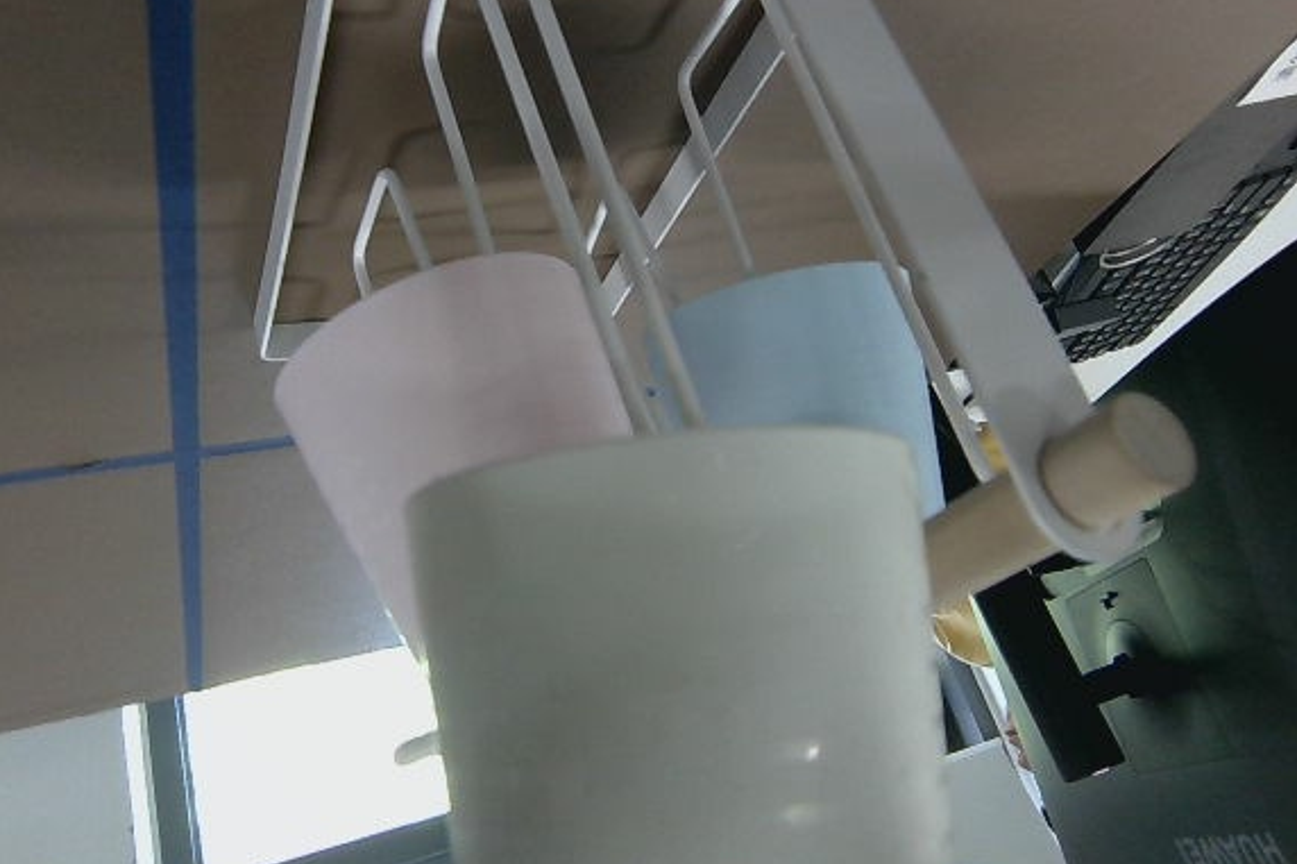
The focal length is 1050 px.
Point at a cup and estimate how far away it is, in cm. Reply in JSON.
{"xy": [683, 674], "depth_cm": 9.9}
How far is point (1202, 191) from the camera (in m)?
0.597
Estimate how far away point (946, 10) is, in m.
0.323
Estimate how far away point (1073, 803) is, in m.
0.799
